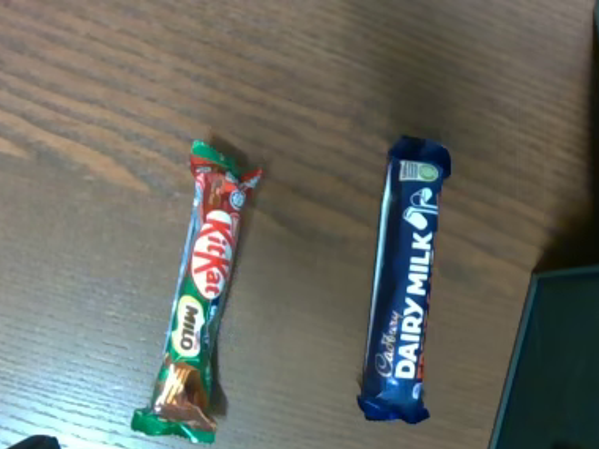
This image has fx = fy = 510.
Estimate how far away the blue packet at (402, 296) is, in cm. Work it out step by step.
Actual size ≈ 14.2 cm
Edge pixels: (392, 420), (417, 139)
Size in pixels = sqrt((417 - 392)^2 + (420 - 139)^2) = 282 px
Distance = focal length * actual size / size in pixels = 510 * 14.2 / 282 = 25.7 cm
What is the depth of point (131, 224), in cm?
26.0
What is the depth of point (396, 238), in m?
0.257
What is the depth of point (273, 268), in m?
0.269
